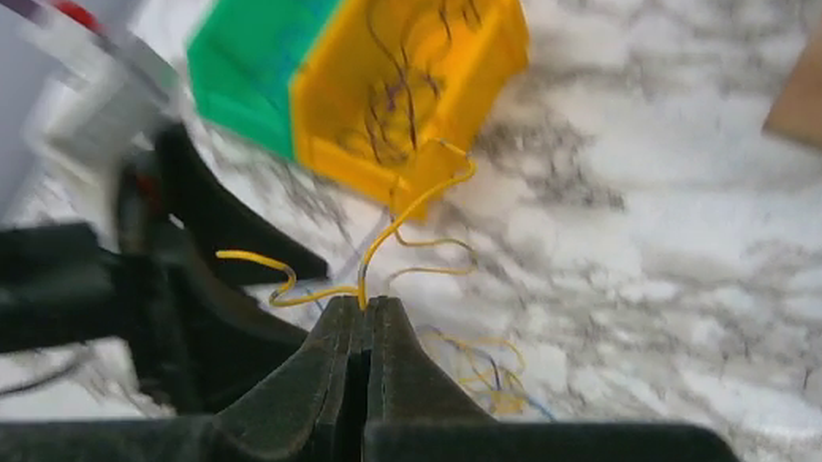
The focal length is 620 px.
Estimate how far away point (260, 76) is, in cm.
56.1
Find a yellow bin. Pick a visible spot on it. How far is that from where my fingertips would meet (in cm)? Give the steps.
Where the fingertips would meet: pixel (368, 312), depth ≈ 14.9 cm
Yellow bin: pixel (409, 64), depth ≈ 50.2 cm
Ahead = object depth - fingertip depth = 50.2 - 14.9 = 35.3 cm
Right of the fingertips ≈ 1.9 cm
Down from the fingertips ≈ -15.3 cm
Total distance = √(ahead² + right² + down²) = √(35.3² + 1.9² + (-15.3)²) = 38.5 cm
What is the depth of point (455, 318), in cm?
42.8
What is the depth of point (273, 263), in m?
0.350
